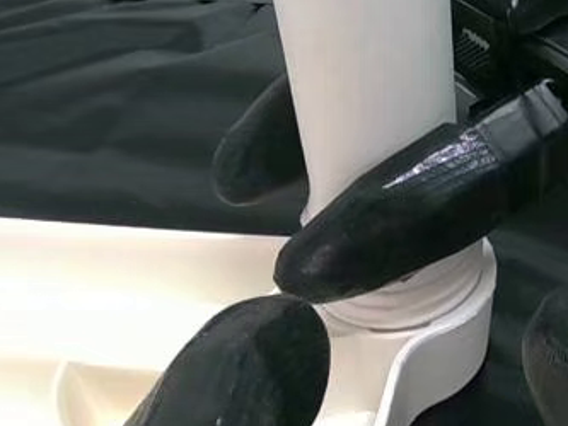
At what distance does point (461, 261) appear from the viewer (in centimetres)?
18.2

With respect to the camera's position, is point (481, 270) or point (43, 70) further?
point (43, 70)

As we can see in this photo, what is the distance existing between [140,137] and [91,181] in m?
0.036

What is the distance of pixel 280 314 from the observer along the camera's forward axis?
9.1 cm

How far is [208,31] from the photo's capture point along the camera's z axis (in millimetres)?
426

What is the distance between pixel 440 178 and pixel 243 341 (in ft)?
0.274

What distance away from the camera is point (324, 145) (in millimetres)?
166

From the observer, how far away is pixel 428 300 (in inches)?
7.21

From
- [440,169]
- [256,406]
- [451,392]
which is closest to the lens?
[256,406]

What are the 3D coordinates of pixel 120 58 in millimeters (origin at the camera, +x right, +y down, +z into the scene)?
(-92, -86, 412)

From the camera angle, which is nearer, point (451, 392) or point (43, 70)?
point (451, 392)

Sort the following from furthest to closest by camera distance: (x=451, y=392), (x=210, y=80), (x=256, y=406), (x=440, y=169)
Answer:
(x=210, y=80), (x=451, y=392), (x=440, y=169), (x=256, y=406)

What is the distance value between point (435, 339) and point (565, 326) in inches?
4.16

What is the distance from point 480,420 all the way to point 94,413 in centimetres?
12.1

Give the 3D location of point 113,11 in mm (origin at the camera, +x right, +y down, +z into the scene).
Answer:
(-108, -128, 471)

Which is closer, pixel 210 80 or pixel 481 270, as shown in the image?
pixel 481 270

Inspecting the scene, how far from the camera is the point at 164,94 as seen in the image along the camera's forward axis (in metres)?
0.375

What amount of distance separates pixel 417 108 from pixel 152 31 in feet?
1.017

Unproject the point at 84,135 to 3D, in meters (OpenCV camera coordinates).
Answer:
(-0.099, -0.038, 0.363)

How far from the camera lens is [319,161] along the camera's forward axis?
0.555ft

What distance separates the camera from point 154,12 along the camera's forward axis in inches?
18.07

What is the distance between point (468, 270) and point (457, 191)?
0.146 ft

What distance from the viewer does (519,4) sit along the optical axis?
0.155 meters
